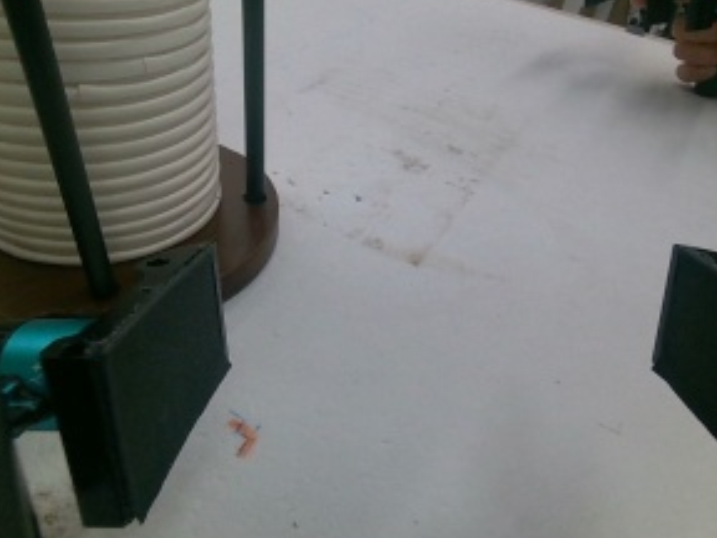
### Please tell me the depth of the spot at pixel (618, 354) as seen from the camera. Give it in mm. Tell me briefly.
The camera is 177 mm from the spot at pixel (618, 354).

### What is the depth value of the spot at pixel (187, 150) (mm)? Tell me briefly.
Estimated at 163 mm.

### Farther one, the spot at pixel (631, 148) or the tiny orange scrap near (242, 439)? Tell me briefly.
The spot at pixel (631, 148), I'd say.

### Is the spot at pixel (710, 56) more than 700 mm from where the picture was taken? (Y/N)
N.

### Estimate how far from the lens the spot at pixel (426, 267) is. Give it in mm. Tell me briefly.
It's about 200 mm away.

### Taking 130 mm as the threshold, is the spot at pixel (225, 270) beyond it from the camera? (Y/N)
Y.

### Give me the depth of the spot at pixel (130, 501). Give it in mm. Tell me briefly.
The camera is 72 mm from the spot at pixel (130, 501).

